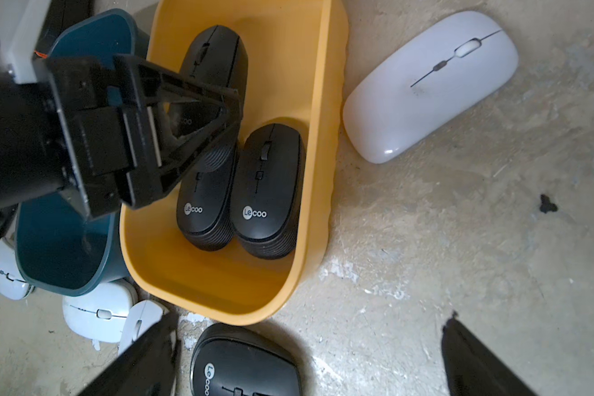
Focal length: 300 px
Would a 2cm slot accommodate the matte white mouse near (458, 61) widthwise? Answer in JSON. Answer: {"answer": false}
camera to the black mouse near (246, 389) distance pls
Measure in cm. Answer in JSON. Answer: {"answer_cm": 21.3}
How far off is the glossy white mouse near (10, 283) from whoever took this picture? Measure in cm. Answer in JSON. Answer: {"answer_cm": 39.2}
